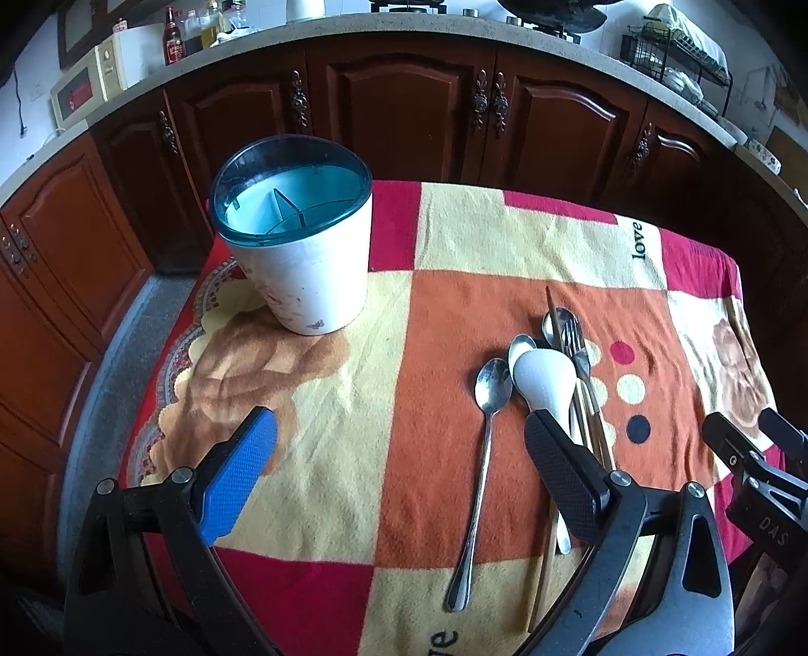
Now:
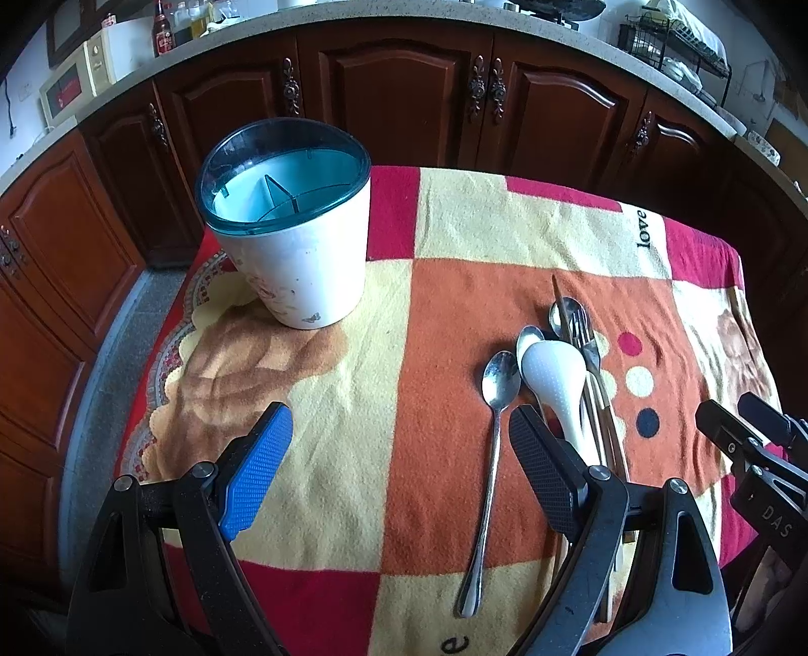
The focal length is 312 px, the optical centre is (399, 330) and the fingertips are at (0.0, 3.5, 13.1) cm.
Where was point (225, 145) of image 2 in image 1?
[237, 159]
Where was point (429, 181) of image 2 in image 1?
[429, 196]
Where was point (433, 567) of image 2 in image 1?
[424, 562]
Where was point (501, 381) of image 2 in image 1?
[493, 387]
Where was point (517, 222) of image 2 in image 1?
[513, 235]
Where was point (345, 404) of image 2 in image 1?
[346, 405]
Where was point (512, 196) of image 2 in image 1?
[509, 210]
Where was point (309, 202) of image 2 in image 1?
[315, 216]
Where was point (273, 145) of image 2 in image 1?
[282, 160]
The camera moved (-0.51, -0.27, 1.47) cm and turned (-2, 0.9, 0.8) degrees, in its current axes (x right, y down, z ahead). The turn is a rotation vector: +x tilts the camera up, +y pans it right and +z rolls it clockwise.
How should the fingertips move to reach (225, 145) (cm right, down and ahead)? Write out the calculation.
Match in image 1: (237, 159)
Lens distortion: too large to triangulate
Depth by eye ≈ 17.4 cm
Right of the camera ≈ -12.8 cm
Down from the camera ≈ -13.7 cm
From the fingertips = (right, down, depth) - fingertips = (-12.8, -13.7, 17.4) - (0.0, 3.5, 13.1) = (-12.8, -17.2, 4.3) cm
Would closing now pinch that exact spot? no
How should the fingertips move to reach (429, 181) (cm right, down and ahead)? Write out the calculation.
Match in image 1: (429, 196)
Lens distortion: small
With the camera's turn undone = (429, 196) rotated by (2, -0.9, -0.8) degrees = (423, 183)
Shift in x = 423 - 429 = -6 px, too small to triangulate
Depth by eye ≈ 29.5 cm
Right of the camera ≈ 3.1 cm
Down from the camera ≈ -15.4 cm
From the fingertips = (right, down, depth) - fingertips = (3.1, -15.4, 29.5) - (0.0, 3.5, 13.1) = (3.1, -18.9, 16.4) cm
Would closing now pinch that exact spot? no
